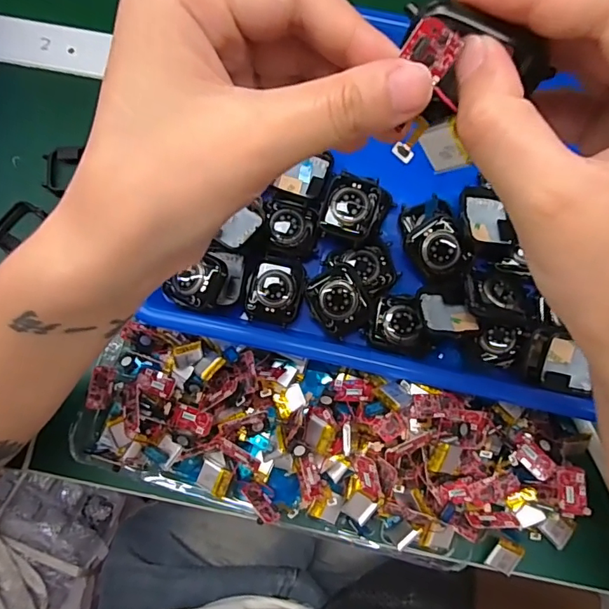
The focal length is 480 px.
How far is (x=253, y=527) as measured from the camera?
1.407 feet

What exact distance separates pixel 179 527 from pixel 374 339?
0.28m

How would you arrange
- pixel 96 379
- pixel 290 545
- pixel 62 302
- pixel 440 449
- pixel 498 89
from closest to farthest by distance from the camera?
pixel 498 89
pixel 62 302
pixel 440 449
pixel 96 379
pixel 290 545

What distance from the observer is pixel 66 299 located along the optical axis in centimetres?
15.9

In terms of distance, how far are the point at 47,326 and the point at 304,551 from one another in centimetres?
36.5

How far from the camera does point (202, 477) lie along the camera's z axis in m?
0.30

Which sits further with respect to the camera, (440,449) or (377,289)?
(377,289)

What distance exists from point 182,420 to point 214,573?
0.20m

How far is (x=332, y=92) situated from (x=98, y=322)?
0.12m

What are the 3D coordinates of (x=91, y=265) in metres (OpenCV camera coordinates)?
(-0.066, -0.011, 0.149)

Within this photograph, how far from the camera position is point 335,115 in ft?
0.46

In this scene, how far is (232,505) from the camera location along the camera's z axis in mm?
296

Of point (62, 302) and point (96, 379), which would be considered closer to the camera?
point (62, 302)

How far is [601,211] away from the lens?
13.6 centimetres

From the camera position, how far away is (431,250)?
1.034 ft

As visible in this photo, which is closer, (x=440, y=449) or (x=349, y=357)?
(x=440, y=449)

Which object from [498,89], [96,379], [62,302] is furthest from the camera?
[96,379]

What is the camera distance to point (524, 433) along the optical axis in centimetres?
30.0

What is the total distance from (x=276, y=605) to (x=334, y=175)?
0.35 m

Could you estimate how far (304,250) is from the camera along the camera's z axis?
1.095 ft

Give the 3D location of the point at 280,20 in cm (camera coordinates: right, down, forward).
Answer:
(-0.7, -8.1, 14.6)

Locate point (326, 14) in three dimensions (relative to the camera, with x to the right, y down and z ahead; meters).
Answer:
(0.006, -0.082, 0.146)

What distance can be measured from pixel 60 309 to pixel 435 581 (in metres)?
0.40
